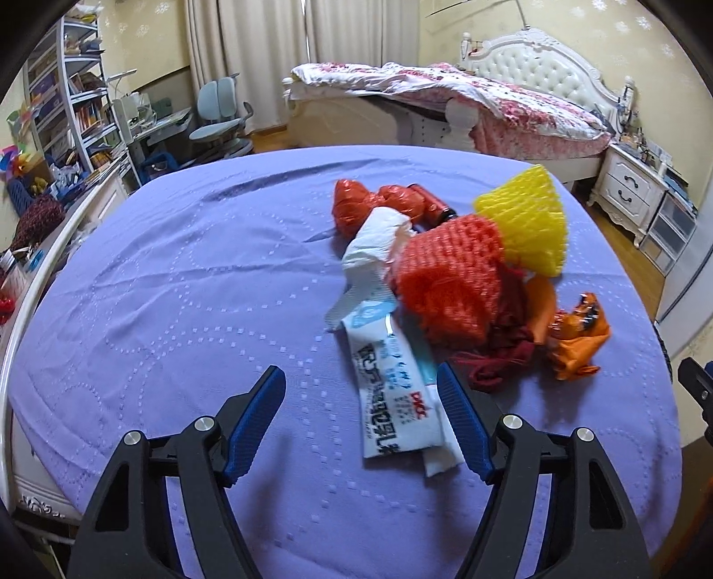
more distant of the white wrapper at (397, 401) / the lilac-covered worktop at (178, 290) - The lilac-covered worktop
nearer item, pixel (503, 154) vs pixel (295, 300) - Pixel (295, 300)
closer to camera (pixel (283, 267) vs pixel (445, 152)) - Pixel (283, 267)
point-to-point distance the lilac-covered worktop at (178, 290)–the white wrapper at (397, 401) - 7.6in
